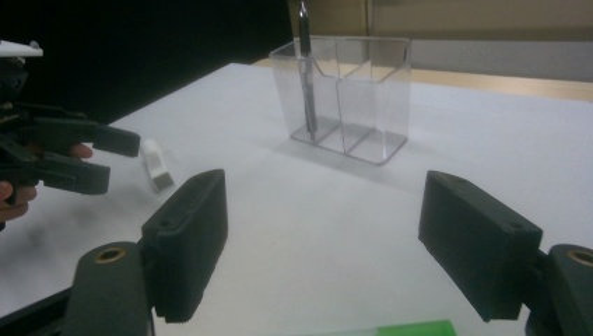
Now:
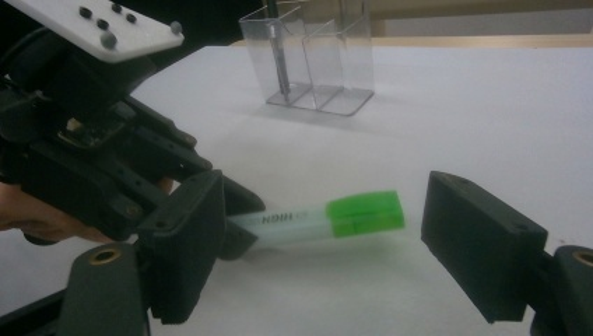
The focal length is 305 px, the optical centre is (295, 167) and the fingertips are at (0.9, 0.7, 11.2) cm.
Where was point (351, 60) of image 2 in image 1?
[387, 106]
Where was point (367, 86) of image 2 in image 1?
[400, 130]
